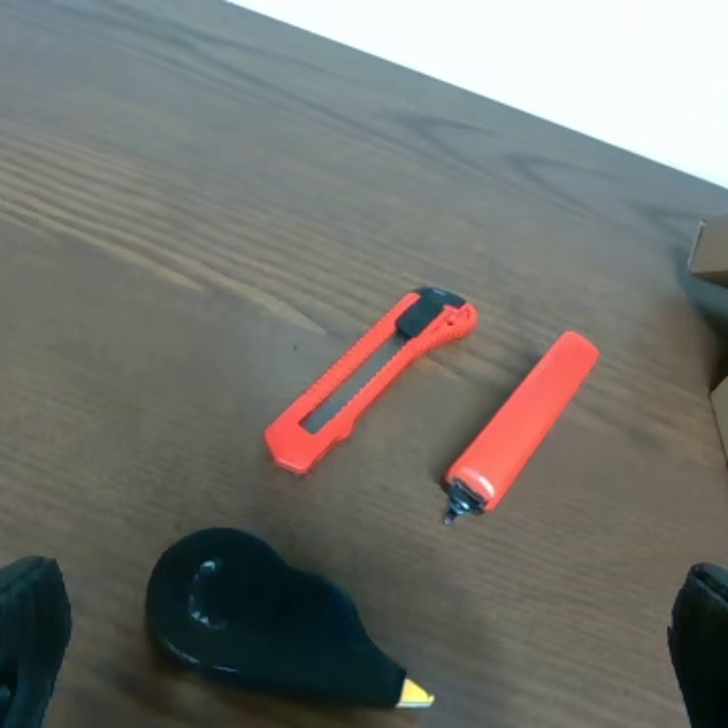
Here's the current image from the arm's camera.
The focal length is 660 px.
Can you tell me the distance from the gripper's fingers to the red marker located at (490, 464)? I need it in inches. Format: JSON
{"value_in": 6.6}
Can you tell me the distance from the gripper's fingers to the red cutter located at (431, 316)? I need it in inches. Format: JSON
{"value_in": 9.5}
